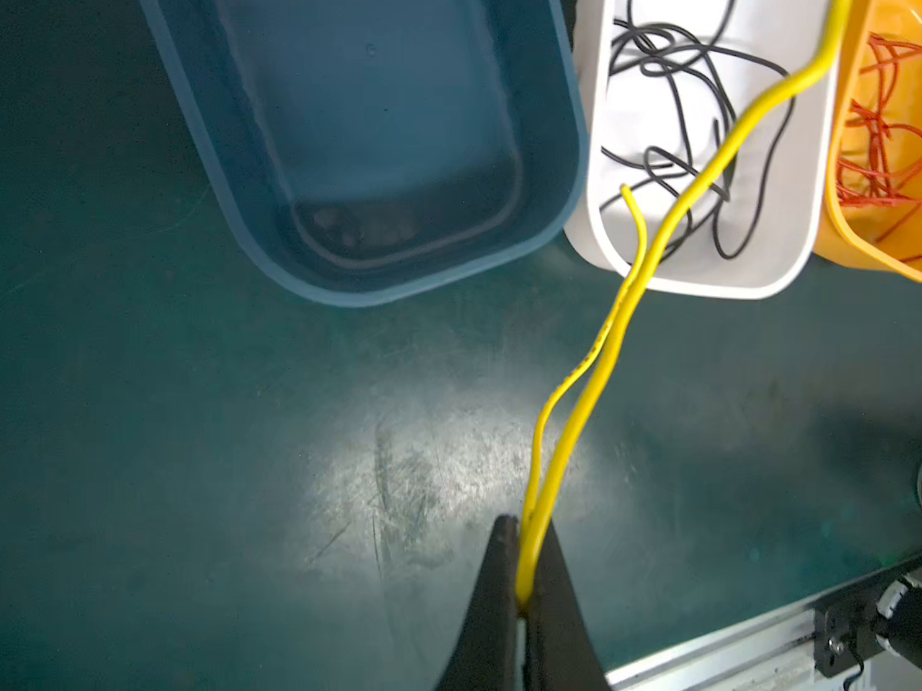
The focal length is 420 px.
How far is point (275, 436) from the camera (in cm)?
23.6
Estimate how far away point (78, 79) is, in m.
0.197
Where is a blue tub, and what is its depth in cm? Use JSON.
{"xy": [371, 72], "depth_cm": 23.3}
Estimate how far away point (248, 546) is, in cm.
23.6
